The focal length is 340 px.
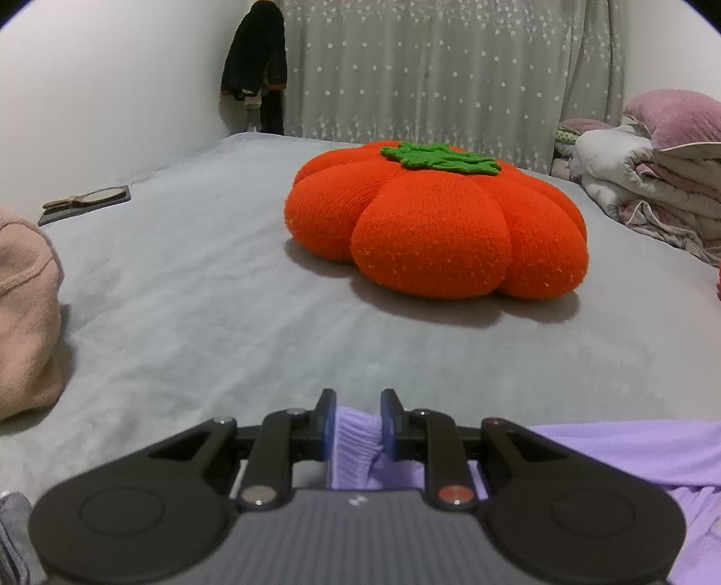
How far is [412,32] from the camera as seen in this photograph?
1.551 m

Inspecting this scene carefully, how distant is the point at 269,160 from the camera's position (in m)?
0.836

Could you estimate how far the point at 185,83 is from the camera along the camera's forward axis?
1451 millimetres

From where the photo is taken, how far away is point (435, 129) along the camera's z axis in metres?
1.867

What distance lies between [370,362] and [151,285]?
0.239m

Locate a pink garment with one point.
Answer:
[21,315]

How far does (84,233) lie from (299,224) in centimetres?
44.7

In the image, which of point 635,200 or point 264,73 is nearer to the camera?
point 635,200

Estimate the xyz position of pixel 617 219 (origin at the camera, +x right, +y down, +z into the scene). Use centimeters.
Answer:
(69.6, -25.9, 67.6)

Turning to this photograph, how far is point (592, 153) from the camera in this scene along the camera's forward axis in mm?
811

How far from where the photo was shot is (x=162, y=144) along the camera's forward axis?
4.922ft

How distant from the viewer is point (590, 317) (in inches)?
11.50

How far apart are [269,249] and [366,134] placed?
202.3 cm

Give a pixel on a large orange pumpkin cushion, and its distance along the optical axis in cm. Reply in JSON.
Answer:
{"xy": [437, 226], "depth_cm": 25.1}

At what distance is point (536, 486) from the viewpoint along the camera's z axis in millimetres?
59

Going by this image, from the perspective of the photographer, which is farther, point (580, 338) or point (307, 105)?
point (307, 105)

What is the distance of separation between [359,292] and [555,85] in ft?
7.361

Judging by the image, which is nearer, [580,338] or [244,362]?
[244,362]

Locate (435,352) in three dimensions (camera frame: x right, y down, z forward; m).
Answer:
(0.057, 0.027, 0.241)
